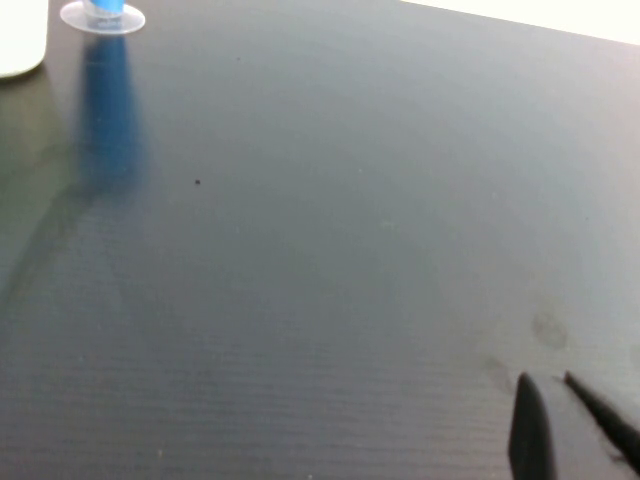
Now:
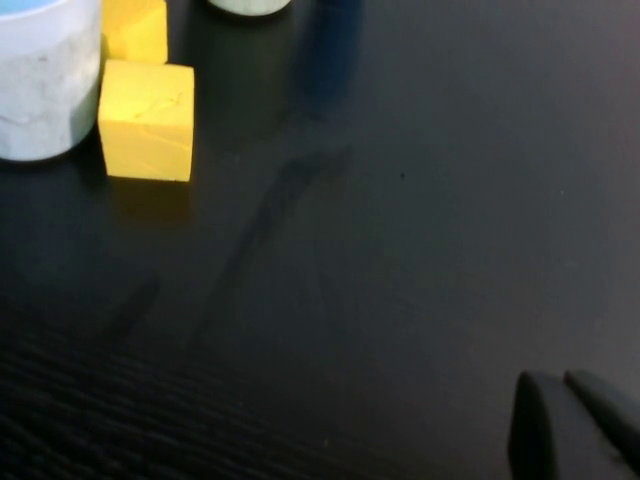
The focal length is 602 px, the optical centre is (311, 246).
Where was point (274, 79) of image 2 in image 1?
[34, 123]
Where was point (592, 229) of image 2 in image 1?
[399, 193]
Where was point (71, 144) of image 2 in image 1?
out of view
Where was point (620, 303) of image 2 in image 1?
[446, 246]
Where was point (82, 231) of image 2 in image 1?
out of view
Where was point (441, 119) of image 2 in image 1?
[227, 132]
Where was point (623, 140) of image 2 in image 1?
[405, 124]
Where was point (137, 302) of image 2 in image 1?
out of view
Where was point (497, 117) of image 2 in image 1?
[283, 124]
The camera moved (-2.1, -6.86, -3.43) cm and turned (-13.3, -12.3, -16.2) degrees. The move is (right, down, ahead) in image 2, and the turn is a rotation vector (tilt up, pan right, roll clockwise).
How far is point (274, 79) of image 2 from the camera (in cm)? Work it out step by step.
Match in image 1: (34, 123)
Lens distortion: small
With the camera's turn undone = (34, 123) rotated by (13.3, 12.3, 16.2) degrees = (225, -76)
Shift in y = -76 − 79 = -155 px
Pixels from centre = -76 − 246 = -322 px
Depth = (focal length × move down − pixels from centre × move ahead) ÷ shift = (602 × (-6.86) − (-322) × (-3.43)) ÷ (-155) = (-4129.72 − 1104.46) ÷ (-155) = -5234.18 ÷ (-155) = 33.8 cm
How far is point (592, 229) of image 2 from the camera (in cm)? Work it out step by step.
Match in image 1: (399, 193)
Lens distortion: small
With the camera's turn undone = (399, 193) rotated by (13.3, 12.3, 16.2) degrees = (578, 90)
Shift in y = 90 − 229 = -139 px
Pixels from centre = 90 − 246 = -156 px
Depth = (focal length × move down − pixels from centre × move ahead) ÷ shift = (602 × (-6.86) − (-156) × (-3.43)) ÷ (-139) = (-4129.72 − 535.08) ÷ (-139) = -4664.8 ÷ (-139) = 33.6 cm
